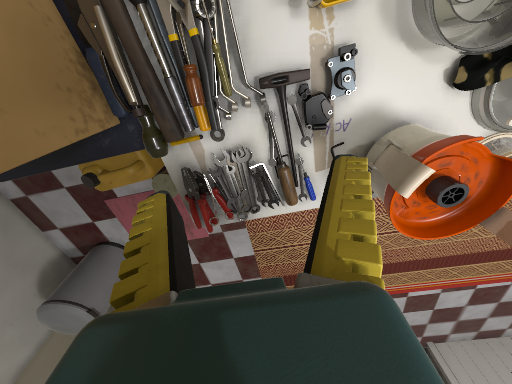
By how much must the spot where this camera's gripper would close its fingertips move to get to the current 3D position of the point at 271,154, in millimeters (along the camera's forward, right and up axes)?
(306, 37, 82)

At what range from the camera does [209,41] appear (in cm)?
32.4

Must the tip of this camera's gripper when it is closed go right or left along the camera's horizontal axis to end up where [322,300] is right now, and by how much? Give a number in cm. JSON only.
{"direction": "right", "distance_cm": 1.8}

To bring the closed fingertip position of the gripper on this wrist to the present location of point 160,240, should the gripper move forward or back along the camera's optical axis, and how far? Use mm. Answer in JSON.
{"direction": "back", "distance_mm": 48}

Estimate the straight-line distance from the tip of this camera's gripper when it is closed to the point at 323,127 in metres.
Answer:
0.307

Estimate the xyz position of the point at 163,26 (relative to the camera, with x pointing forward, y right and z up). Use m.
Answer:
(0.326, -0.148, 0.264)

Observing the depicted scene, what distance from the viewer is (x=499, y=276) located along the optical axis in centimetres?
130.0

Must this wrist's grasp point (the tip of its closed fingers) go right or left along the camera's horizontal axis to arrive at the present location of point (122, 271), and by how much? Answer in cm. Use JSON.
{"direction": "left", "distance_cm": 4.9}

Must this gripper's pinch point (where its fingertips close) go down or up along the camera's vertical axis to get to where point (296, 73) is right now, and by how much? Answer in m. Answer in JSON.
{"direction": "up", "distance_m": 0.207}

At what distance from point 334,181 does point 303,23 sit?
0.360 meters

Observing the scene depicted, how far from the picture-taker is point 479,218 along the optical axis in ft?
1.196

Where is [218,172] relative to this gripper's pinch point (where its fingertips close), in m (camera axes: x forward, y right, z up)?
(0.325, -0.082, 0.044)

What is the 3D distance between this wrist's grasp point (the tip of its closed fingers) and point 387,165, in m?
0.275

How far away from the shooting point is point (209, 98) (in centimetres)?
35.4

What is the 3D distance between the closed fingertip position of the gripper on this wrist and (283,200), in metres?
0.386

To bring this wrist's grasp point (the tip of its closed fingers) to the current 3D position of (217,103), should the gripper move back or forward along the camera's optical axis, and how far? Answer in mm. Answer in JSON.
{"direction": "forward", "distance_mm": 232}

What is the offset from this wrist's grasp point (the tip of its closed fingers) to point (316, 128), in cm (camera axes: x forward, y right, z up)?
(25.0, 11.9, 12.1)

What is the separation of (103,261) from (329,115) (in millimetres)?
1242

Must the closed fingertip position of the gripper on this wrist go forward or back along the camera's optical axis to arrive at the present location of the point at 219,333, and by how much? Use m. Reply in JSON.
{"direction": "back", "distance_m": 0.098}

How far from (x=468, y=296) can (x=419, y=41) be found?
1.886 metres
